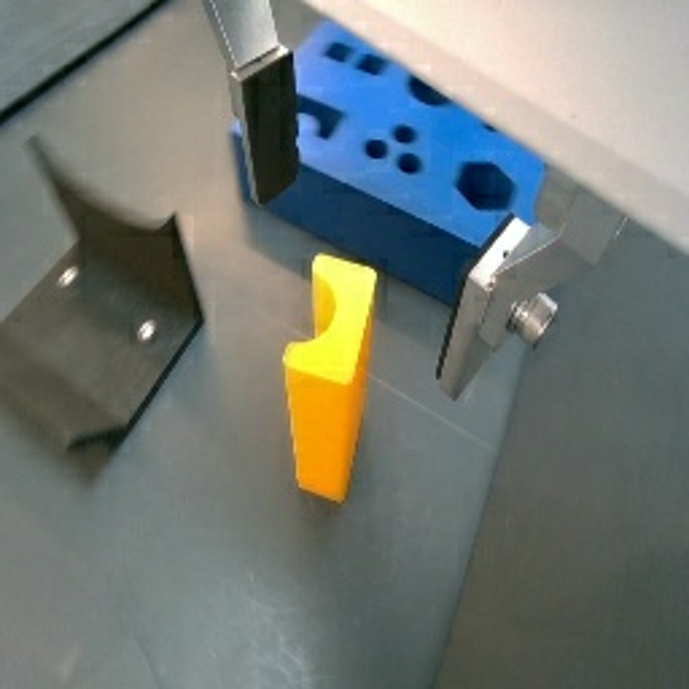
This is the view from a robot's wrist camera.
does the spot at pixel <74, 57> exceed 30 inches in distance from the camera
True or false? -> false
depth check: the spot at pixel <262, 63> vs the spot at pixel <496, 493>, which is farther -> the spot at pixel <496, 493>
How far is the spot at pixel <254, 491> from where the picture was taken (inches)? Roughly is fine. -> around 10 inches
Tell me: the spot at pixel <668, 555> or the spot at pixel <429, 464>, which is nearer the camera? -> the spot at pixel <668, 555>
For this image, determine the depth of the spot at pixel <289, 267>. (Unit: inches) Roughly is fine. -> around 13 inches
